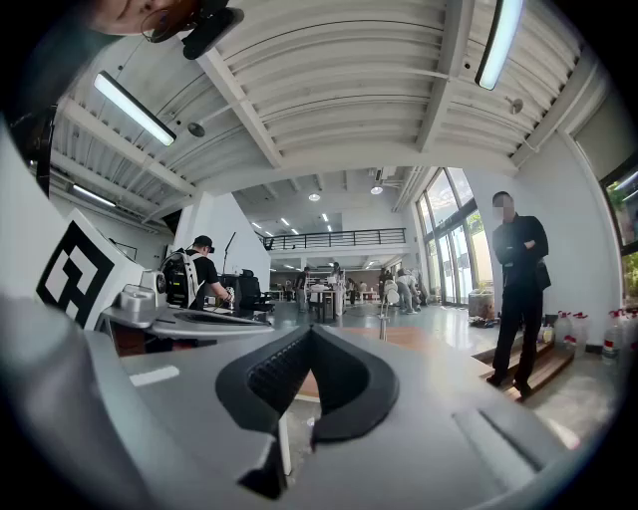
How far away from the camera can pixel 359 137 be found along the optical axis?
64.55 inches

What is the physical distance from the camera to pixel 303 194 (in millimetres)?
7661

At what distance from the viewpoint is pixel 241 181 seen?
6.967 ft

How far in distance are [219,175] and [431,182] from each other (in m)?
6.592

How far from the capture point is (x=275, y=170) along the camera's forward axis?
6.406ft

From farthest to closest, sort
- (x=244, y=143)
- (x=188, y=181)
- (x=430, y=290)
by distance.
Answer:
(x=430, y=290), (x=188, y=181), (x=244, y=143)

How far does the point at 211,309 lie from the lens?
5.528 ft

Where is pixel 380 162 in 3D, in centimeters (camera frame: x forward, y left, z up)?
(172.2, -84.6, 116.6)

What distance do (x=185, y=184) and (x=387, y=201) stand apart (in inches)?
311.36

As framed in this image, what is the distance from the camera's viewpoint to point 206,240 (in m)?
1.938

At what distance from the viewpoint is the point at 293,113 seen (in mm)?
1315

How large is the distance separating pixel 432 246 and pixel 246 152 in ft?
21.623

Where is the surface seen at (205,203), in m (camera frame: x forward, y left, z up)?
(2.260, 1.953, 0.850)

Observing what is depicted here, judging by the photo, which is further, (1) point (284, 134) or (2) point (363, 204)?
(2) point (363, 204)

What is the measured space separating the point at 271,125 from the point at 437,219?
5.910 m

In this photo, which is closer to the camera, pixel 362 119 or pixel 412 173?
pixel 362 119

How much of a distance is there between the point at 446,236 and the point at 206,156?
21.630 feet

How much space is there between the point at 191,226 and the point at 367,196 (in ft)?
24.212

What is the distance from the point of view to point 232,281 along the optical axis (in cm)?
294.7

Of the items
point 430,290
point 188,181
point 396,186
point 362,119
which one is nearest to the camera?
point 362,119

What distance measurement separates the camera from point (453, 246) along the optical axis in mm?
3831

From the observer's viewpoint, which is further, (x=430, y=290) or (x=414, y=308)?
(x=430, y=290)

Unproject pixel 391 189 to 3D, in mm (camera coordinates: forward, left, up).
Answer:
(7054, -3931, 3226)
